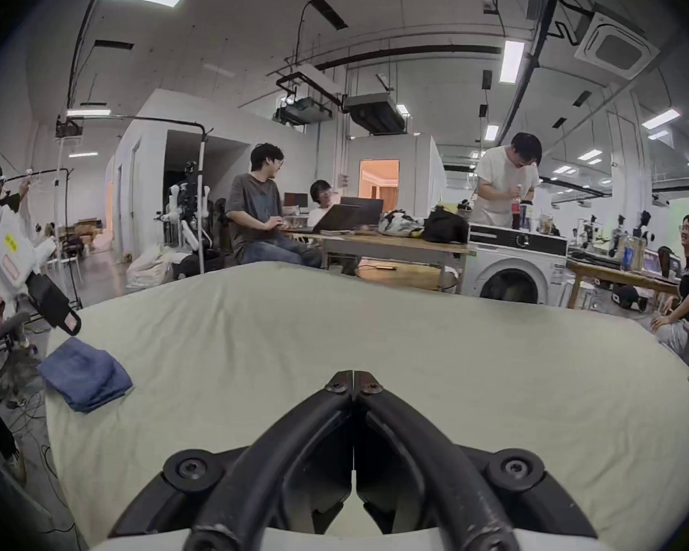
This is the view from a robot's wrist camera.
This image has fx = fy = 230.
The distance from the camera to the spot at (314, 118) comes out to 512.5 cm.
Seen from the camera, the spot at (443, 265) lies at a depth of 118.9 cm.
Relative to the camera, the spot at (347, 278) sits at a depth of 105.0 cm.
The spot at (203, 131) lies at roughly 109.3 cm from the camera.
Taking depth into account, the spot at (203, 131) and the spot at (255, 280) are 106.6 cm apart.
